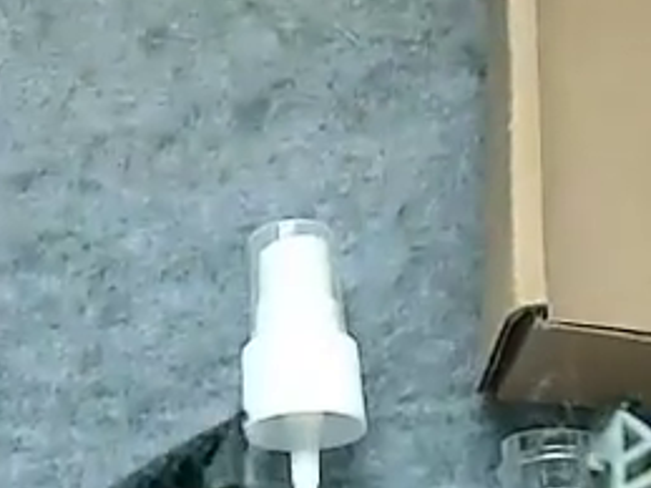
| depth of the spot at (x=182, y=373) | 22.0 centimeters |
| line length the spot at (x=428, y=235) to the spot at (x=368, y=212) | 1.3 centimeters |
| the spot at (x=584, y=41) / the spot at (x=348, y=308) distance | 8.1 centimeters |
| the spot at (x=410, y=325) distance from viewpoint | 22.5 centimeters |
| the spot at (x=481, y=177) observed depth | 23.9 centimeters |
